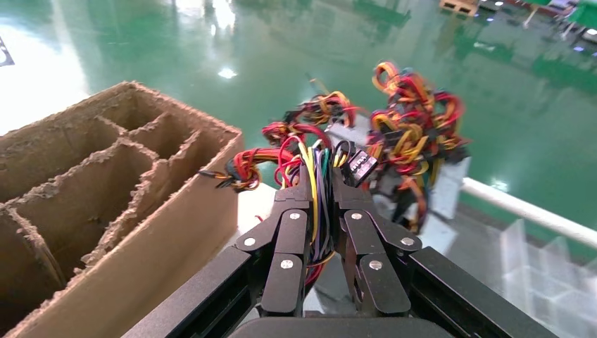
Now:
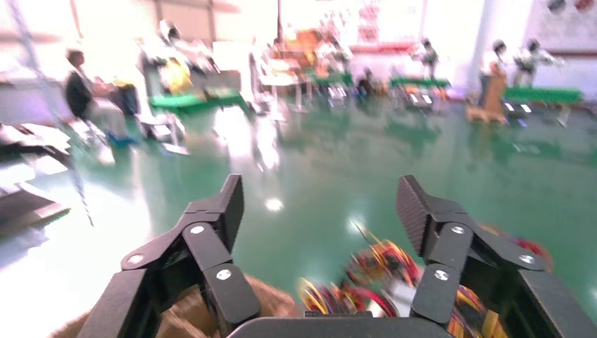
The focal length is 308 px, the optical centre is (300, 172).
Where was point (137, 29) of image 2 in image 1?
out of view
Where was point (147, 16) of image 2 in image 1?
out of view
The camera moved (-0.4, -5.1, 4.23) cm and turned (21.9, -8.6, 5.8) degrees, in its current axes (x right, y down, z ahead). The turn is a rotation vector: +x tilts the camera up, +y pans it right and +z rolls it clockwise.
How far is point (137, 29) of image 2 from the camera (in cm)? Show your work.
Same point in image 1: out of view, so can't triangulate
Depth ≈ 422.8 cm
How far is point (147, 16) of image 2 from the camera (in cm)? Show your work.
Same point in image 1: out of view, so can't triangulate
Depth ≈ 426.2 cm
